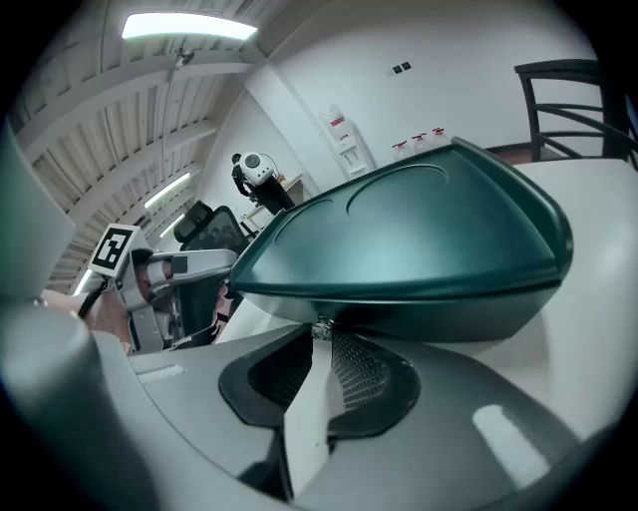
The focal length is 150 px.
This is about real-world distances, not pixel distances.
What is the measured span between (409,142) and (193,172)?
4913mm

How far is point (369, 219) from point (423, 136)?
6.808ft

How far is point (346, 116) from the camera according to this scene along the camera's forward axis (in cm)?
149.3

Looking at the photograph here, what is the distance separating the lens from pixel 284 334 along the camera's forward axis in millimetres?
87

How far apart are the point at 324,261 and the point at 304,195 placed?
115.21 inches

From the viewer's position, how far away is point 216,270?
0.502 ft

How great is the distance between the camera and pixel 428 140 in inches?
48.85

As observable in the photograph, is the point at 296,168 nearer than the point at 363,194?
No

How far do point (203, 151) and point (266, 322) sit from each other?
4.623 m

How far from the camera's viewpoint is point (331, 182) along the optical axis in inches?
87.82

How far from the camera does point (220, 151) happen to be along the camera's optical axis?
2.613 metres

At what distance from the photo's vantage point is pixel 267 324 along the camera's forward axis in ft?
0.542

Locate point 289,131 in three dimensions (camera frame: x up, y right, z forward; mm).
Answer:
(1809, -449, 1843)

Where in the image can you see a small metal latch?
[321,327]

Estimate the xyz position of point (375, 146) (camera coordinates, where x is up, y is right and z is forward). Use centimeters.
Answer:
(139.3, 71.7, 164.5)

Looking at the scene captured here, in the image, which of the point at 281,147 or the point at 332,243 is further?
the point at 281,147

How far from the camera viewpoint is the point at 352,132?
1480mm
